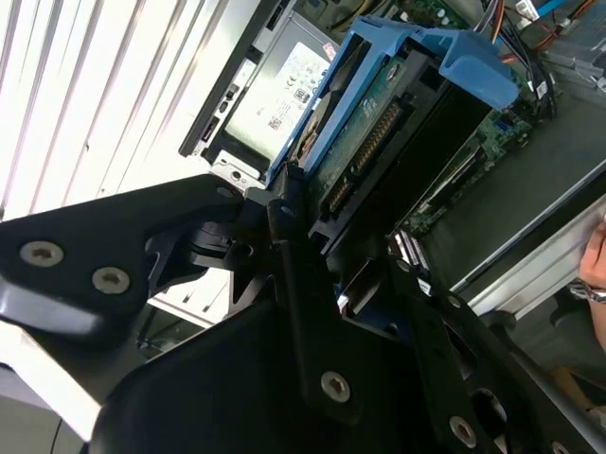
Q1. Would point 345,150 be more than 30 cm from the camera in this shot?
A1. No

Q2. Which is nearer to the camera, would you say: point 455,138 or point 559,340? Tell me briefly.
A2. In the comparison between point 455,138 and point 559,340, the closer to the camera is point 455,138.

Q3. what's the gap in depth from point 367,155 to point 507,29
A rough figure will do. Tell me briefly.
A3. How much farther point 507,29 is than point 367,155 from the camera: 26 cm.

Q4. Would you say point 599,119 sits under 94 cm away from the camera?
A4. Yes

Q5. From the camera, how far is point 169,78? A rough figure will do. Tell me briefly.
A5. From where the picture was taken, point 169,78 is about 47 cm away.

